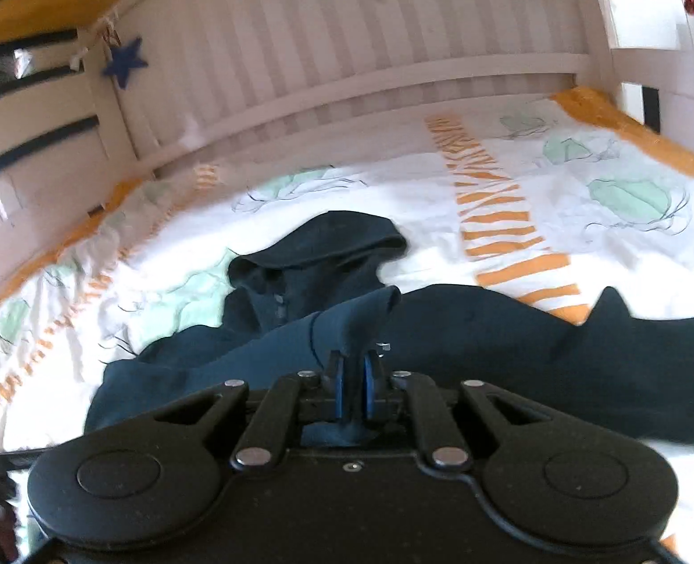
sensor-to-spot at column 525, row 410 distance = 6.9 cm
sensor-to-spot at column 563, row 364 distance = 17.0 cm
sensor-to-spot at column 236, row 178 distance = 102.9 cm
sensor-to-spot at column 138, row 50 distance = 93.6 cm
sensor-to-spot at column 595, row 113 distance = 61.1 cm
